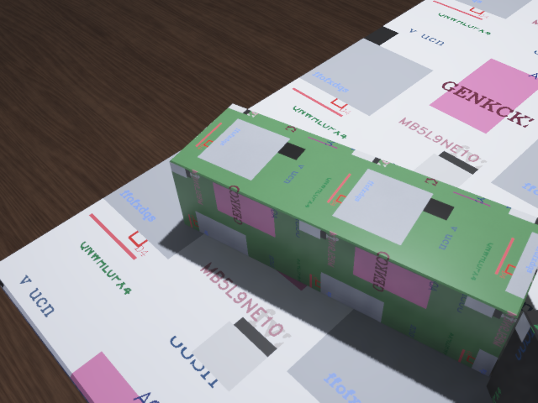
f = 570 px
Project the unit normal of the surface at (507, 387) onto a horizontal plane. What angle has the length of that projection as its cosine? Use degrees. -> 0 degrees
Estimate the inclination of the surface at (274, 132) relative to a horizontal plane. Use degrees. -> 0 degrees
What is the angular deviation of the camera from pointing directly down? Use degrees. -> 43 degrees
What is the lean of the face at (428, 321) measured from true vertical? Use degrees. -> 0 degrees
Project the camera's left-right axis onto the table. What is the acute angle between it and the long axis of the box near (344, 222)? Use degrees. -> 34 degrees
